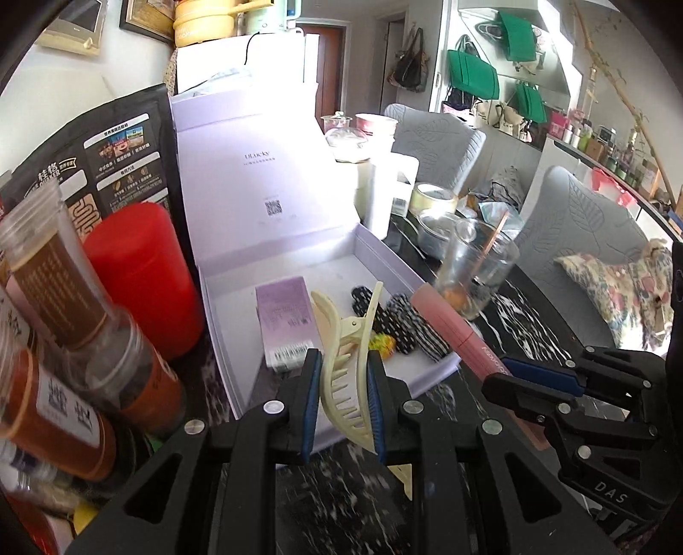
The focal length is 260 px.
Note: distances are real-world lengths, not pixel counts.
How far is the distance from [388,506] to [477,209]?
6.529 ft

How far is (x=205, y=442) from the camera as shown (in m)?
0.06

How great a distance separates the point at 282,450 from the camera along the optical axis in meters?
0.07

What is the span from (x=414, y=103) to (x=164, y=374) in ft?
7.75

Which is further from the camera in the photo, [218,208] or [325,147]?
[325,147]

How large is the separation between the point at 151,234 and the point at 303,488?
0.25 metres

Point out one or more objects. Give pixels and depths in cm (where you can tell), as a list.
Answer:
- tube (453,329): 13.3 cm
- open lilac box (239,342): 27.1 cm
- purple carton (284,320): 22.9 cm
- red canister (137,278): 16.6 cm
- black pouch (115,154)

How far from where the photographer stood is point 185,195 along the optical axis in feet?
0.90

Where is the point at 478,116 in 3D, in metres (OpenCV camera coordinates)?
(1.101, -1.376, 1.534)

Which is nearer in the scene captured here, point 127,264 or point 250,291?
point 127,264

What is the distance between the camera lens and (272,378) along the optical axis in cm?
20.1

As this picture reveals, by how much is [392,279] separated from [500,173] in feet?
6.61

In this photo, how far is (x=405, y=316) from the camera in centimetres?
28.0

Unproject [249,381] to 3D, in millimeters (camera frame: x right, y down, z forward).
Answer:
(-90, 91, 240)

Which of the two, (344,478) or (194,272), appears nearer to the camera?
(344,478)

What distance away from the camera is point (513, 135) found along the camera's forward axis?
1.73 meters

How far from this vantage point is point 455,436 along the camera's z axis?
6.7 centimetres

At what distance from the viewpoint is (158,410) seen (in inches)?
6.48
